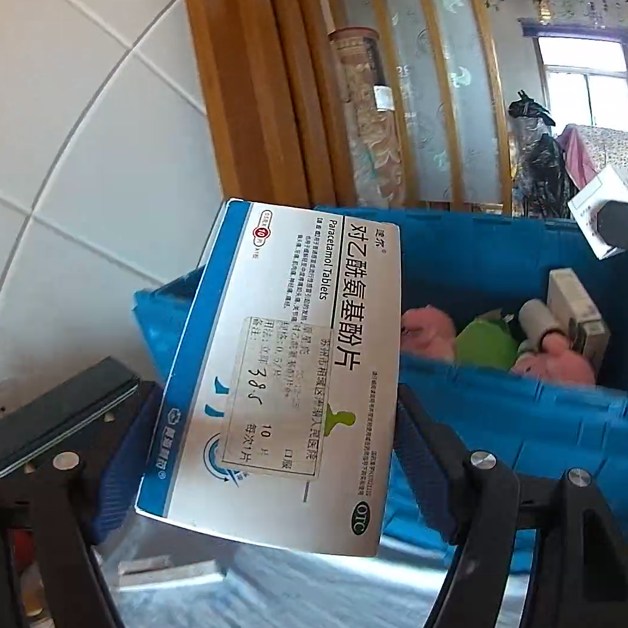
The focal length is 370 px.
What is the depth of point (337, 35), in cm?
105.9
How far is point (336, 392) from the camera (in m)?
0.106
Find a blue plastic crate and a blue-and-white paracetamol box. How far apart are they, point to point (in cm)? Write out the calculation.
Blue plastic crate: pixel (529, 415), depth ≈ 16.3 cm
Blue-and-white paracetamol box: pixel (271, 448), depth ≈ 9.7 cm
Difference in the image plane ≈ 15.1 cm
Depth difference = 16.3 − 9.7 = 6.6 cm
Distance = √(difference in the image plane² + depth difference²) = √(15.1² + 6.6²) = 16.5 cm
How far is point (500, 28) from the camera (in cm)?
248.9
